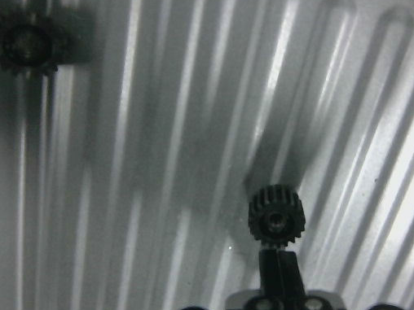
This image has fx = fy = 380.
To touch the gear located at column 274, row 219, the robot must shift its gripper 0.1 inches left, 1.1 inches up and 0.4 inches back.
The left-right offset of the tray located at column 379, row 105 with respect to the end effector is 1.4 inches right.
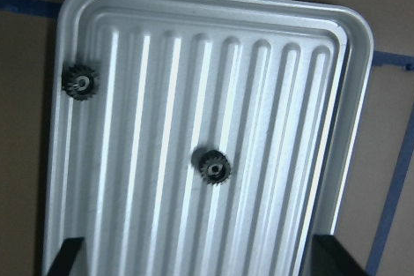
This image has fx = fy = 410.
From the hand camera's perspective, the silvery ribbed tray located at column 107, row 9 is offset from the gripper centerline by 4.1 inches up.
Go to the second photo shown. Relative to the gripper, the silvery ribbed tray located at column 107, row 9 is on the left.
